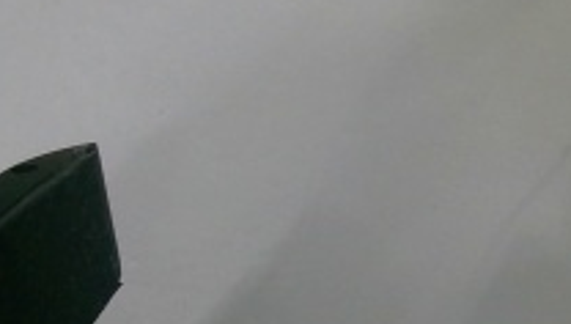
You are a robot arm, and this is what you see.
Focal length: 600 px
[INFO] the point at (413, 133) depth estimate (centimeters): 13
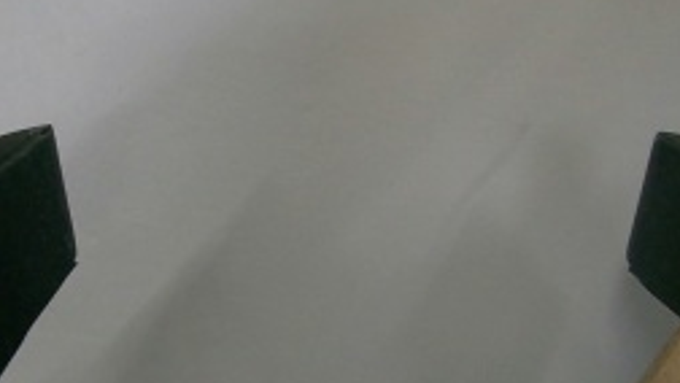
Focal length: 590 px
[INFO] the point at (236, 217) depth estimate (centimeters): 13
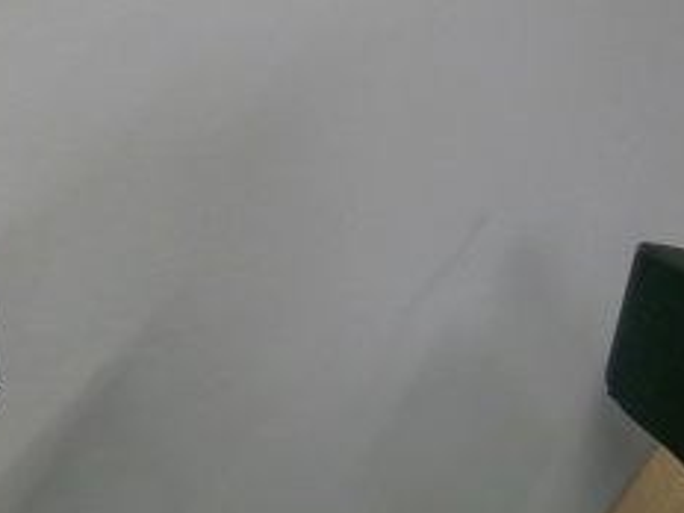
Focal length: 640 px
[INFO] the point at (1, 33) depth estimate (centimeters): 15
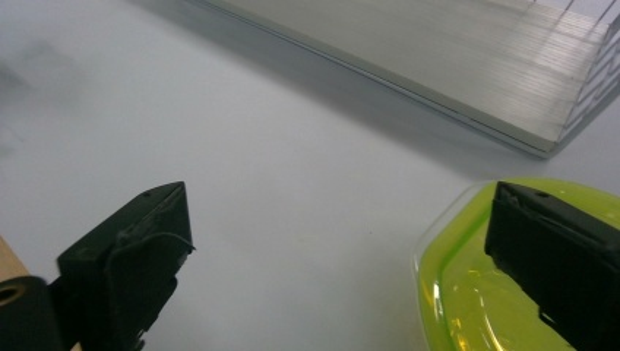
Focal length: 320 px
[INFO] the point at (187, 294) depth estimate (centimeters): 17
